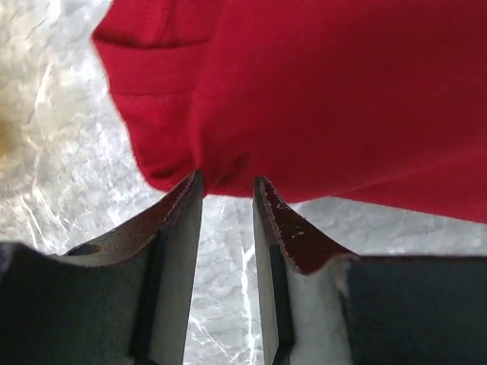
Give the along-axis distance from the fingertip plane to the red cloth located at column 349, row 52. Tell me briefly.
3.0 cm or so.
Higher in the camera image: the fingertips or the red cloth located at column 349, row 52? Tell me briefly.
The red cloth located at column 349, row 52 is higher in the camera image.
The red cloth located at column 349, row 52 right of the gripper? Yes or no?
yes
